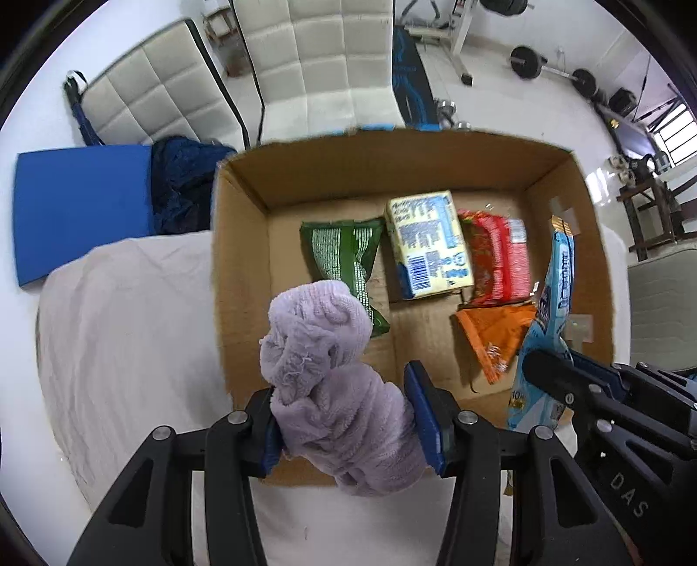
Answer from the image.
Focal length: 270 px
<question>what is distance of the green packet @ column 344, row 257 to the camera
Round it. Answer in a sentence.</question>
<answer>From the viewpoint of this photo, the green packet @ column 344, row 257 is 23 centimeters away.</answer>
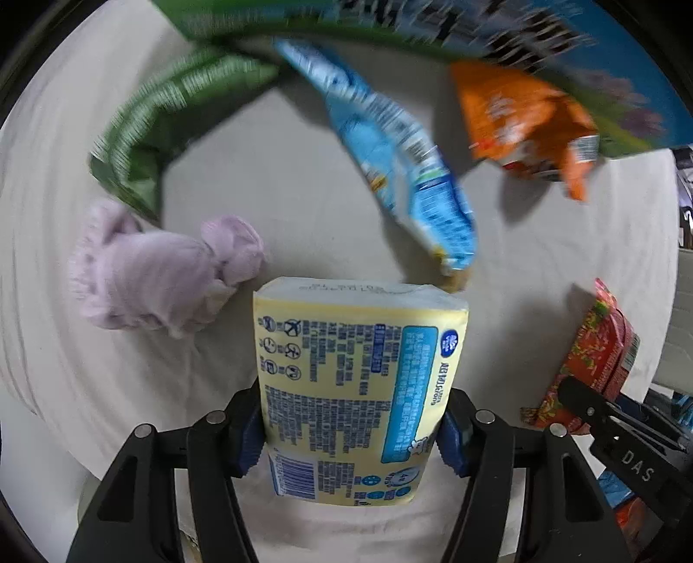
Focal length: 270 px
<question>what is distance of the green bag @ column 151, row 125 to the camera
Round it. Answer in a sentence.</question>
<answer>From the viewpoint of this photo, the green bag @ column 151, row 125 is 9 centimeters away.</answer>
